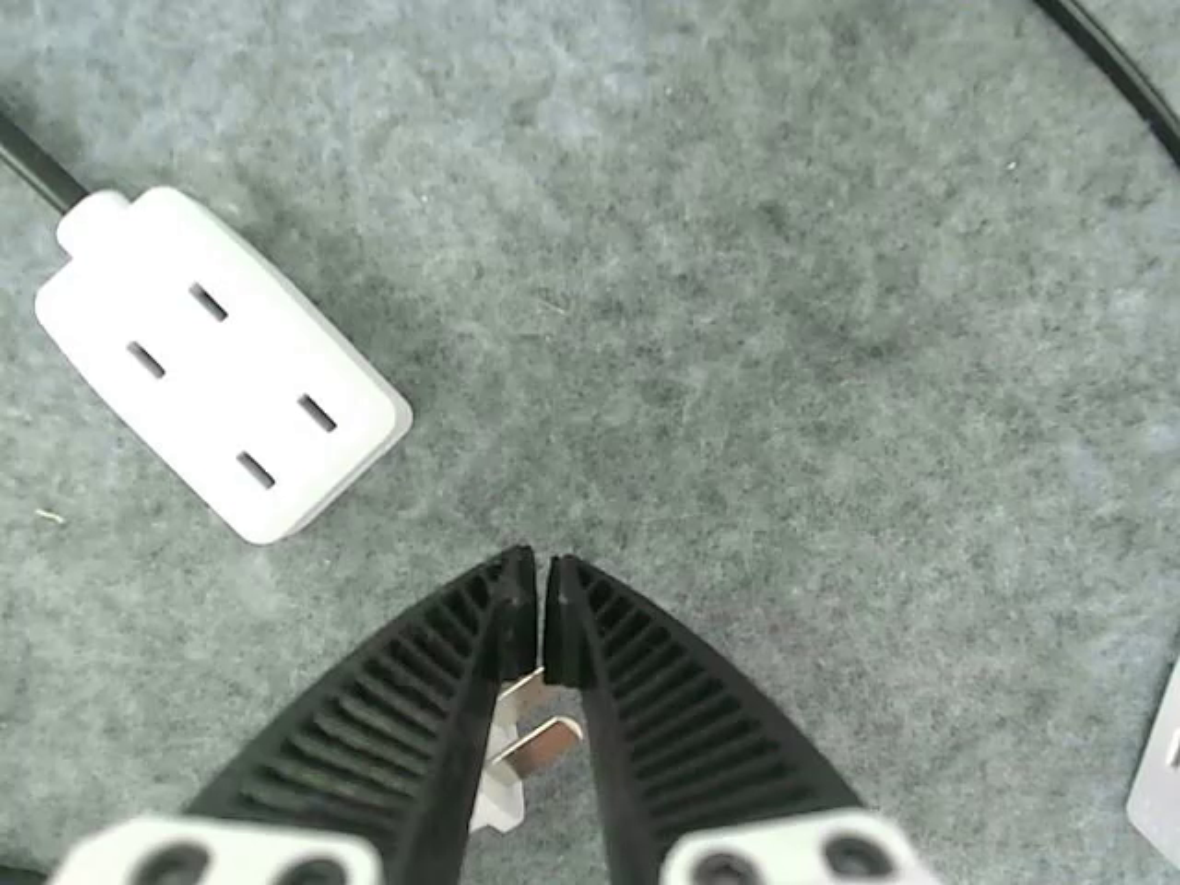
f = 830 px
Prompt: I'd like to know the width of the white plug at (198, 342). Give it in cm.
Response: 3.1 cm.

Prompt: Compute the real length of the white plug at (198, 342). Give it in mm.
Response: 56 mm.

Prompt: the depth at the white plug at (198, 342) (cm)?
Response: 12.3 cm.

